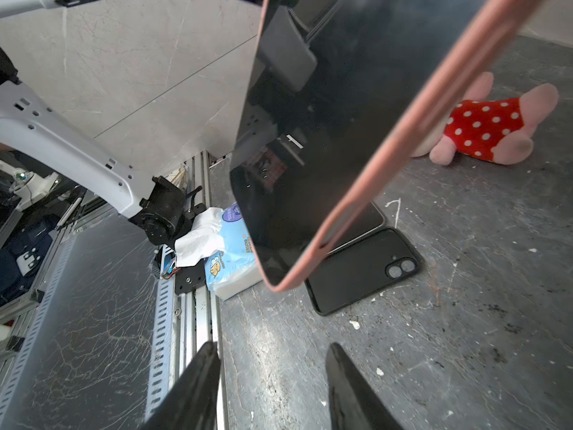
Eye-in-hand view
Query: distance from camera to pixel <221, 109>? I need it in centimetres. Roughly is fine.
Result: approximately 64 centimetres
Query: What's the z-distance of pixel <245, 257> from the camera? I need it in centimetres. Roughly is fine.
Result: approximately 36 centimetres
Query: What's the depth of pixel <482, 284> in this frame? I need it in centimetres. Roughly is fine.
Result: approximately 29 centimetres
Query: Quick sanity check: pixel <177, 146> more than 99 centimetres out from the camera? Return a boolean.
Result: false
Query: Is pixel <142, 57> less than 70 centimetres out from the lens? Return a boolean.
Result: true
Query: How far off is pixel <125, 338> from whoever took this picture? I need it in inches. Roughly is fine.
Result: approximately 16 inches
